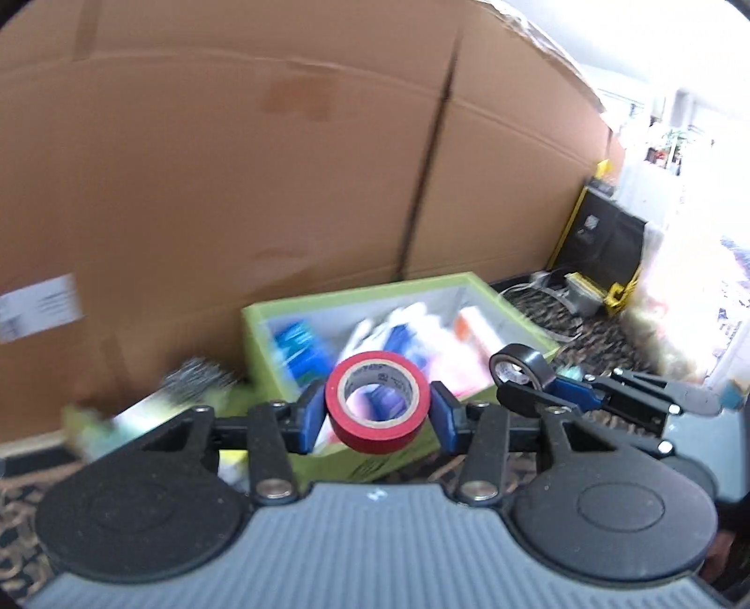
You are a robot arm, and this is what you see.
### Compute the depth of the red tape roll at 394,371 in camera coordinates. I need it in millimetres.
143

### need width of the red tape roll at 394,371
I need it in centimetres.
3.9

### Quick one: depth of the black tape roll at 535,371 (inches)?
8.8

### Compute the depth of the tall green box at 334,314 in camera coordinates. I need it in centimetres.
36.5

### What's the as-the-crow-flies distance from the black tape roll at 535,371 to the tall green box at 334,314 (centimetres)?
21.3

